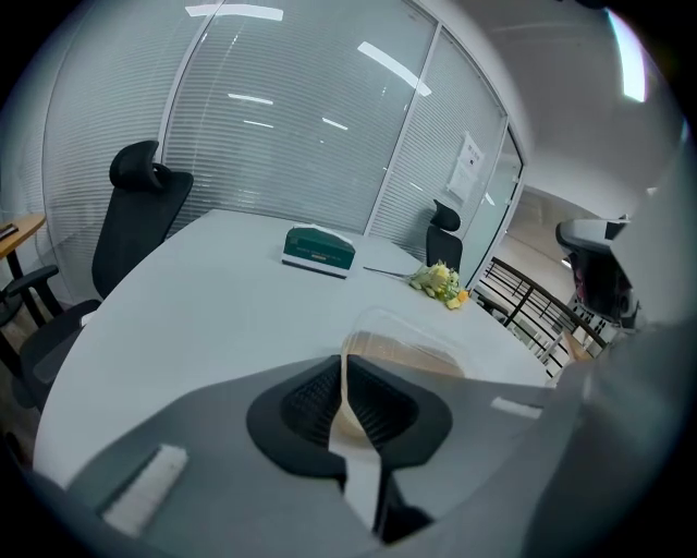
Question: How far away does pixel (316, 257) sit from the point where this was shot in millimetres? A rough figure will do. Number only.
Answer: 359

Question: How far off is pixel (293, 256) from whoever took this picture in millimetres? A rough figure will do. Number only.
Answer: 352

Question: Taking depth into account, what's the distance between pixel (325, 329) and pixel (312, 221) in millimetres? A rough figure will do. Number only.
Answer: 687

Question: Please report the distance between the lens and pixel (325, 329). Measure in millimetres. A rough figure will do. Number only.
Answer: 235

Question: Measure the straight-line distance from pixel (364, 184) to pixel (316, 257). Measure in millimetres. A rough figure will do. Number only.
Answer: 645

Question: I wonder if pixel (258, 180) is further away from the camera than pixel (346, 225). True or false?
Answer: false

